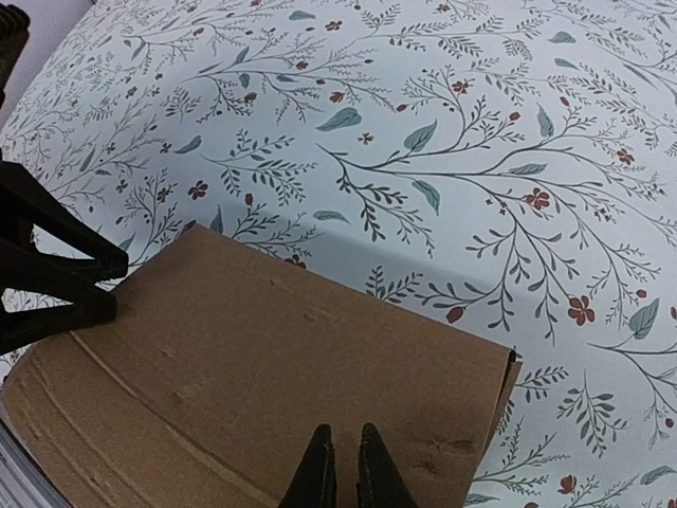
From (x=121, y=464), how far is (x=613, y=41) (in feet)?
1.516

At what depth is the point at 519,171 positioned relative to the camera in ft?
0.708

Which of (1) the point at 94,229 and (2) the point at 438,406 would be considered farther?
(1) the point at 94,229

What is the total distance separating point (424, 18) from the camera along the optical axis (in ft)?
0.925

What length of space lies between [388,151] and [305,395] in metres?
0.174

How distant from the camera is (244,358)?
131 mm

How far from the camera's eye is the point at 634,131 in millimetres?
207

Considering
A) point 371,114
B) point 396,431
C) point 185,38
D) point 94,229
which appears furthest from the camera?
point 185,38

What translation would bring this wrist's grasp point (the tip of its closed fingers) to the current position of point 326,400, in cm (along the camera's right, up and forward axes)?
(-0.6, 0.0, 2.7)

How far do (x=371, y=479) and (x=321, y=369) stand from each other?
6.5cm

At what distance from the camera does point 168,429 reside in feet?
0.351

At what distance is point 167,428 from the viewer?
10.7 centimetres

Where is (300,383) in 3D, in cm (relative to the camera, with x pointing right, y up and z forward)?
(-1.4, -4.8, 12.5)

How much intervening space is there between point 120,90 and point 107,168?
0.401 feet

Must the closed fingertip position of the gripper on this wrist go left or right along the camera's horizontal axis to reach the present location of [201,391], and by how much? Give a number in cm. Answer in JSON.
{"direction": "left", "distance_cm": 5.2}

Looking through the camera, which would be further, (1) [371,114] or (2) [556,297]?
(1) [371,114]

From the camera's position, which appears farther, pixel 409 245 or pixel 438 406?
pixel 409 245

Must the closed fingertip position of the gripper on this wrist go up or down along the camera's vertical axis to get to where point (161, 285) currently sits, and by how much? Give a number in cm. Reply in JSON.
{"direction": "up", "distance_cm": 3.7}

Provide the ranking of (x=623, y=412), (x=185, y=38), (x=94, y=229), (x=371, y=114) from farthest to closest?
(x=185, y=38) > (x=94, y=229) > (x=371, y=114) > (x=623, y=412)

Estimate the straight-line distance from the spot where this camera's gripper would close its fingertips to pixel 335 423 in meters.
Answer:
0.022

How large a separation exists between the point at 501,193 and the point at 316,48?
0.681ft

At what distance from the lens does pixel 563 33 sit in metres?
0.250

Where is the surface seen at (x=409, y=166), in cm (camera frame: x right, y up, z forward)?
(4.6, 5.7, 23.3)

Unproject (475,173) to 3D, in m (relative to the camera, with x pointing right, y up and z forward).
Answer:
(0.089, 0.052, 0.222)

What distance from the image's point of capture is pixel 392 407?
4.67 inches

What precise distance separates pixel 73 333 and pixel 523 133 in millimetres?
292

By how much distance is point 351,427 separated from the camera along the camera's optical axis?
11.3cm
